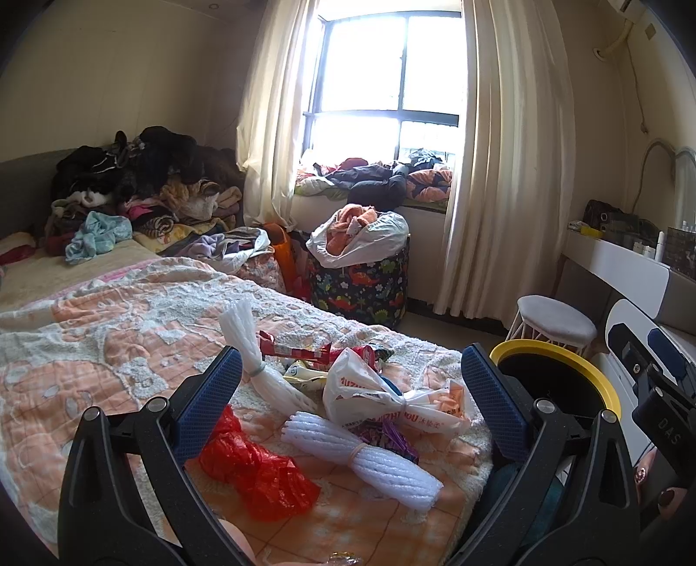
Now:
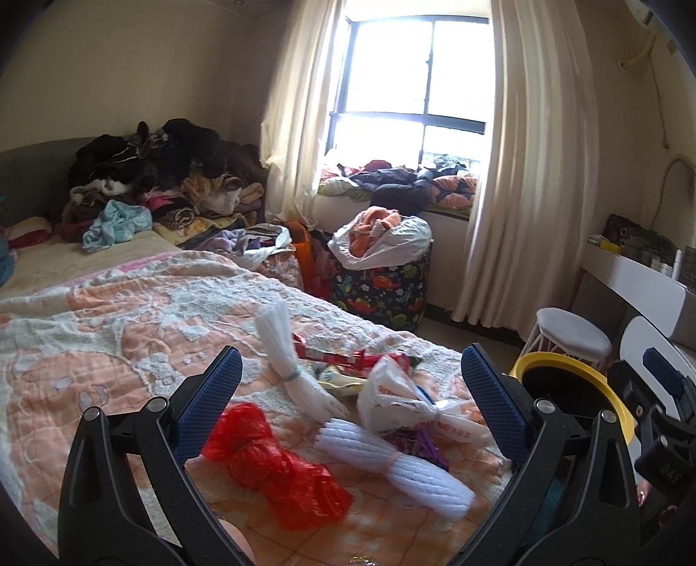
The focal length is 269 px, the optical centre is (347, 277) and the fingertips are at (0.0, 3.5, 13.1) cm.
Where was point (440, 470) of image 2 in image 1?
[405, 461]
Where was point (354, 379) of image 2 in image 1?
[319, 372]
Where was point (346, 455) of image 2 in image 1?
[311, 447]
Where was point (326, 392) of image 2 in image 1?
[291, 386]
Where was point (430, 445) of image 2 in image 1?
[397, 436]
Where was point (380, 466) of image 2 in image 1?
[346, 458]
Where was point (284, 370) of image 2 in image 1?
[248, 366]
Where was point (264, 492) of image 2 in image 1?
[234, 484]
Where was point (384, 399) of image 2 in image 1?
[346, 391]
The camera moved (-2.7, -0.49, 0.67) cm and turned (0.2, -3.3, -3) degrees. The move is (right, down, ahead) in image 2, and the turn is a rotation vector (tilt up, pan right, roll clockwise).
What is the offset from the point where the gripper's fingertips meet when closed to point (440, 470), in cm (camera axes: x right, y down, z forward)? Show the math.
Same point in image 1: (405, 461)
Lens distortion: too large to triangulate
Depth by eye ~ 16.5 cm
Right of the camera ~ 7.4 cm
Down from the camera ~ 15.6 cm
From the fingertips = (right, down, depth) - fingertips = (7.4, 15.6, 16.5) - (0.0, 3.5, 13.1) = (7.4, 12.1, 3.4) cm
Between the fingers? no
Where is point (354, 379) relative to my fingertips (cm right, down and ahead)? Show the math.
Same point in image 1: (319, 372)
Lens distortion: too large to triangulate
Depth by eye ~ 27.8 cm
Right of the camera ~ 0.7 cm
Down from the camera ~ 11.1 cm
From the fingertips = (right, down, depth) - fingertips = (0.7, 11.1, 27.8) - (0.0, 3.5, 13.1) = (0.7, 7.6, 14.7) cm
Between the fingers? no
